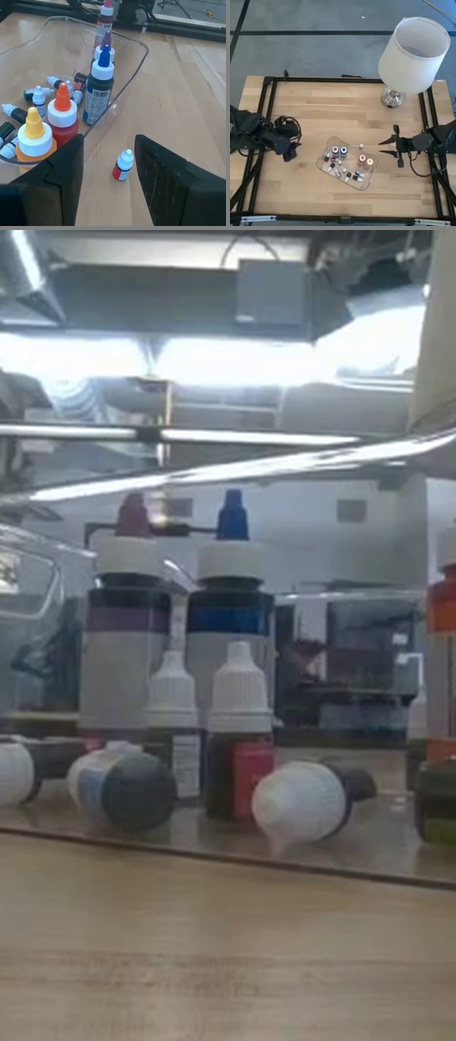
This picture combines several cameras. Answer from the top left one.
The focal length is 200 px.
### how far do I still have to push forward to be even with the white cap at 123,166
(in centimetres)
approx. 9.7 cm

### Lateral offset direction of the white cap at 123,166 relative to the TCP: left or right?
right

